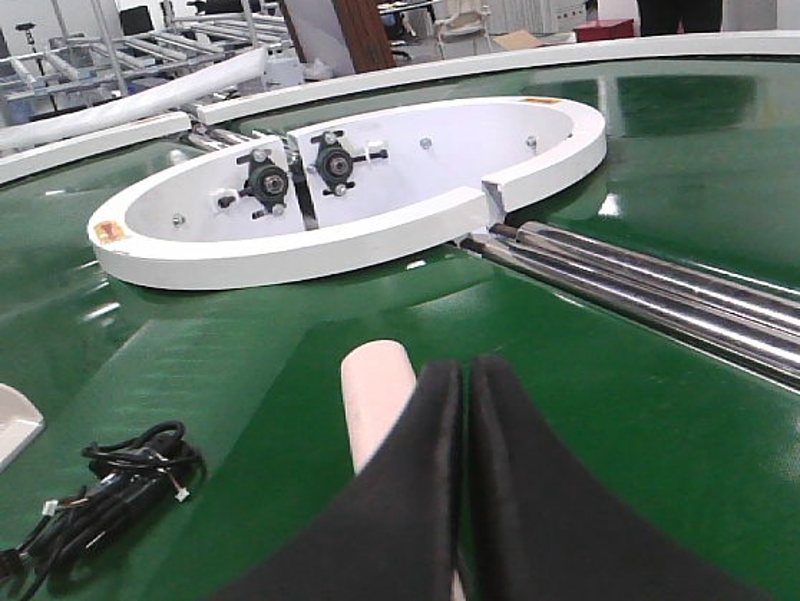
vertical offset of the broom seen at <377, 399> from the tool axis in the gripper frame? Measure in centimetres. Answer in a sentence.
Shift 13.0 cm down.

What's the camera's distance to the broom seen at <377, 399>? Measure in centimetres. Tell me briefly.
Looks like 34.8 cm.

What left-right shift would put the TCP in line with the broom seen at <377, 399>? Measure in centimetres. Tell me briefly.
Estimate: 3.9 cm left.

